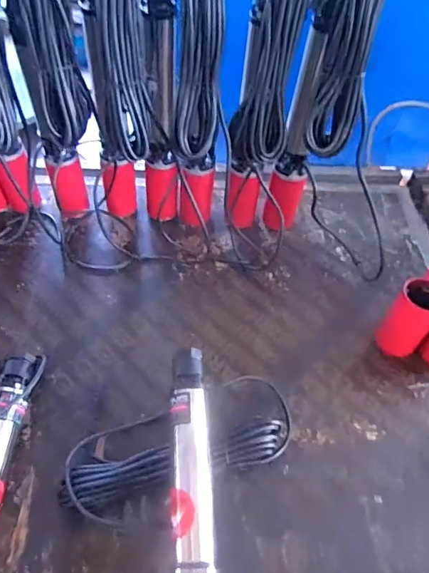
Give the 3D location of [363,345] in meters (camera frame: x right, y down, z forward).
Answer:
(0.299, 0.119, 0.907)

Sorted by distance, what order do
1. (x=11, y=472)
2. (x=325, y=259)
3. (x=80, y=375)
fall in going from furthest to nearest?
(x=325, y=259) → (x=80, y=375) → (x=11, y=472)

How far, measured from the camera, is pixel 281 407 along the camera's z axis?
0.79m

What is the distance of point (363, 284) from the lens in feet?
3.31

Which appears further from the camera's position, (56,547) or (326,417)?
(326,417)

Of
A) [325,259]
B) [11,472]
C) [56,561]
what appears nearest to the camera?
[56,561]

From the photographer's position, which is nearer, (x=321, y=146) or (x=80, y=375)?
(x=321, y=146)

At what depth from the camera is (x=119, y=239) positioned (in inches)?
40.22

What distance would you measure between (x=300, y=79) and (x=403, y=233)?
499mm

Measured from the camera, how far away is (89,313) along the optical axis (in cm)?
89.1

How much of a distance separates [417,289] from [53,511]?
74.6 centimetres

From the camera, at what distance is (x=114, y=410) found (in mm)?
766

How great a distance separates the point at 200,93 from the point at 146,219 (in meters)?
0.51

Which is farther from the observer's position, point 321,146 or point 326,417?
point 326,417

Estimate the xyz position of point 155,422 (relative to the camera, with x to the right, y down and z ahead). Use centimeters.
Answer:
(-10.7, 24.3, 76.9)

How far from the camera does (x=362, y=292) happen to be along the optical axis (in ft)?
3.27

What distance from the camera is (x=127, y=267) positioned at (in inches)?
38.45

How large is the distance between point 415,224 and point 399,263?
0.522 ft

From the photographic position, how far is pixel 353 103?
25.14 inches

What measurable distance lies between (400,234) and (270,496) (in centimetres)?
71.5

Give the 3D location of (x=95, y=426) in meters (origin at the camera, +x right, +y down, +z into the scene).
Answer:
(-0.210, 0.246, 0.748)

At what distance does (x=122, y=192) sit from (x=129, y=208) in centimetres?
5.1

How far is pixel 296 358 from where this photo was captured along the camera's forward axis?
0.87m
